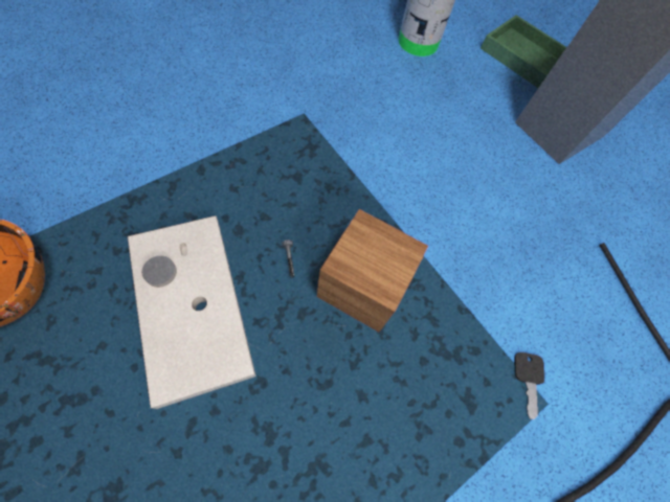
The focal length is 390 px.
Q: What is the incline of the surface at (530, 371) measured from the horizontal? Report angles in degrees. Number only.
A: 0
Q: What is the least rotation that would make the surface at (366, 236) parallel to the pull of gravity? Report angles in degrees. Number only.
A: 90
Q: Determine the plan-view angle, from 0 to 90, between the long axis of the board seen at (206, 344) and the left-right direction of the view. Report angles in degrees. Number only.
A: 71
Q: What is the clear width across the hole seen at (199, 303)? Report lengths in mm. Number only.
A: 12
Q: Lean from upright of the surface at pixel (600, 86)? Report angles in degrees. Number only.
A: 0
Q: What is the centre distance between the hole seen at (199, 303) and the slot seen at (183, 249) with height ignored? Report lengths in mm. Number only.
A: 49
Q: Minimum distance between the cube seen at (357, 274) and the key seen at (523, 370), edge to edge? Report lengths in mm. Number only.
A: 104
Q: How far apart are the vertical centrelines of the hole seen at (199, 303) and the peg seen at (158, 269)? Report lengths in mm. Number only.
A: 41
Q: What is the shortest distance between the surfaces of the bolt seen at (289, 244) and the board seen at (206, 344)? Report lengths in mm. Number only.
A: 45
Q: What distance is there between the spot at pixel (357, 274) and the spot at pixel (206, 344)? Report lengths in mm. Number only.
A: 122
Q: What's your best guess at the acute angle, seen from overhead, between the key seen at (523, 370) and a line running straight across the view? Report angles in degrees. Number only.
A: 80
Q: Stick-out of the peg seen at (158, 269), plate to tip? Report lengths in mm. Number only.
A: 6
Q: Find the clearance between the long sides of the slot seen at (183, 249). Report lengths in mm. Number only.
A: 6
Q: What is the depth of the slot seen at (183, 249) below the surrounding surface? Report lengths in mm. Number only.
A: 7
